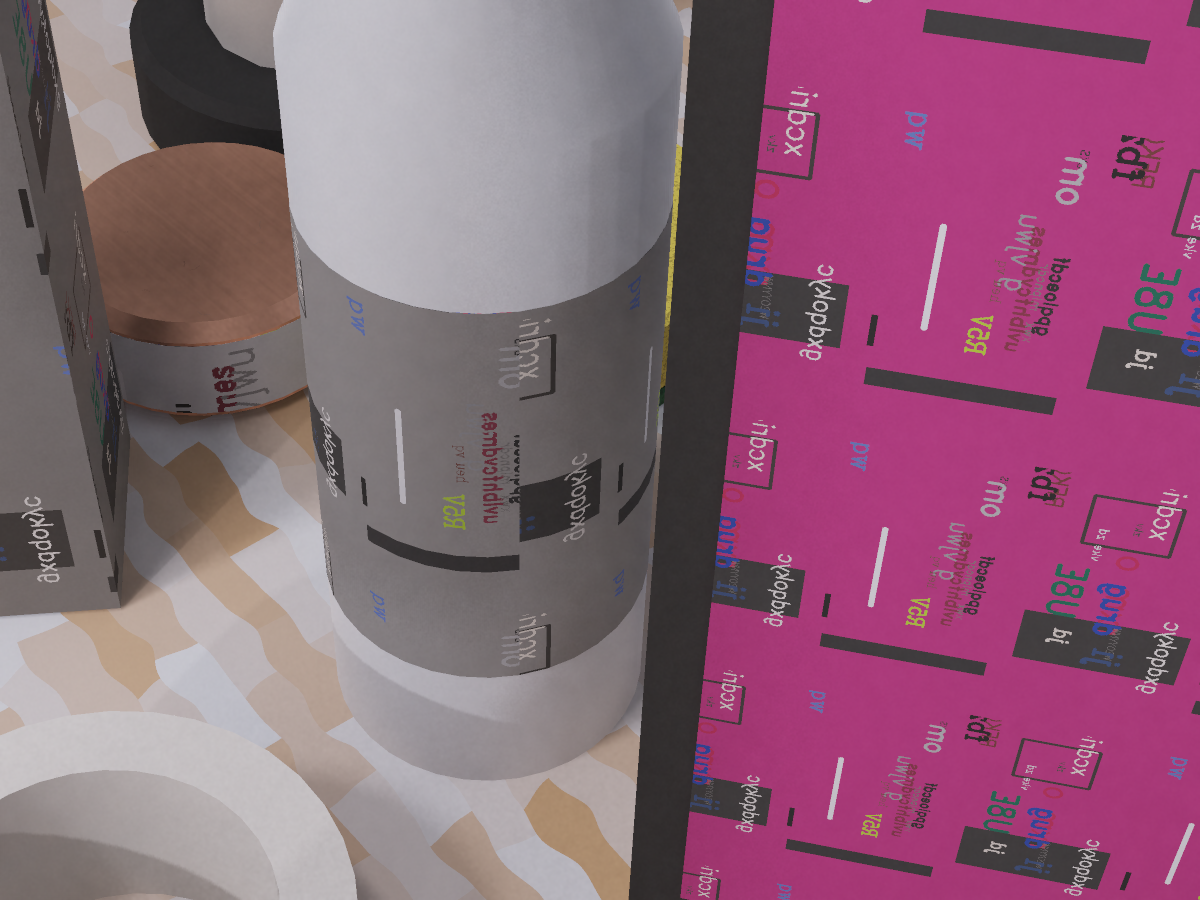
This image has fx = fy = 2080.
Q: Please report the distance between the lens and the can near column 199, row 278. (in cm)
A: 56.1
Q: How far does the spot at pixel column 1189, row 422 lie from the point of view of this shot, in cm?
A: 25.6
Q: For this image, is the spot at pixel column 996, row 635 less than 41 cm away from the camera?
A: Yes.
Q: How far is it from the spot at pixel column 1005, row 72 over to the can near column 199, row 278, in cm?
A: 36.8
